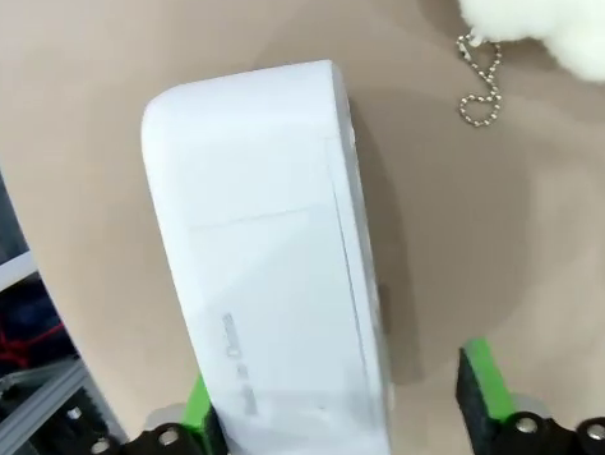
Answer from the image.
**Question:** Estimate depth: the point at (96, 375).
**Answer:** 8.8 inches

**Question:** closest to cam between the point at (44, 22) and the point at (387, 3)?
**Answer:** The point at (387, 3)

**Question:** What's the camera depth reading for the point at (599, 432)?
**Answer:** 3.4 inches

